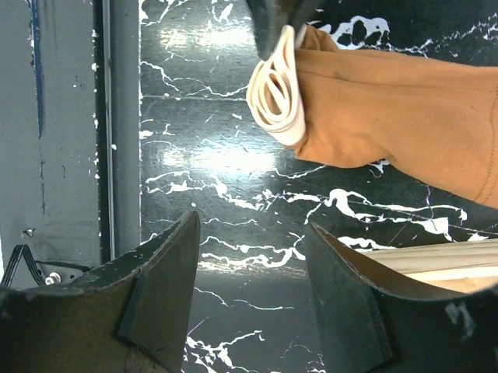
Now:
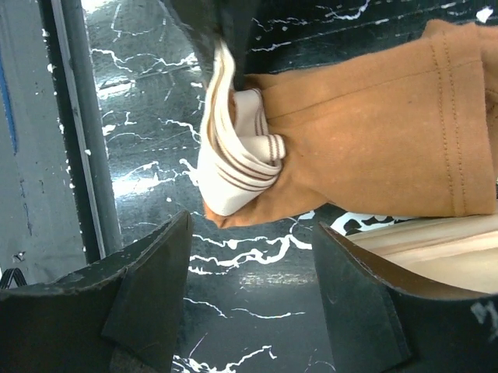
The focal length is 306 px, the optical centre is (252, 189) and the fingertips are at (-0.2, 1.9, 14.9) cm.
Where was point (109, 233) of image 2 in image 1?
[123, 222]
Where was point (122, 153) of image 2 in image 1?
[155, 157]
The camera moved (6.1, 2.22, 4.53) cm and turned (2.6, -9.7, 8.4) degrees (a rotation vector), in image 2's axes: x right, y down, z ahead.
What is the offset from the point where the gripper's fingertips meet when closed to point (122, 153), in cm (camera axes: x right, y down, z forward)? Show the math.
In image 1: (155, 157)
Lens distortion: small
With the camera's turn undone = (155, 157) rotated by (-2.6, 9.7, -8.4) degrees = (207, 182)
Shift in x = 207 - 122 = 85 px
Pixels from centre = 207 - 252 = -45 px
Depth = (focal length * move right - pixels from centre * move ahead) / shift = (306 * 6.1 - (-45) * 4.53) / 85 = (1866.6 - (-203.85)) / 85 = 2070.45 / 85 = 24.4 cm
Right of the camera = (x - centre x) * depth / focal length = (122 - 252) * 24.4 / 306 = -10.4 cm
Down from the camera = (y - centre y) * depth / focal length = (153 - 189) * 24.4 / 306 = -2.9 cm
Offset = (right, down, depth) - fingertips = (-10.4, -2.9, 24.4) - (-0.2, 1.9, 14.9) = (-10.2, -4.8, 9.5) cm
Would closing now pinch that exact spot? no
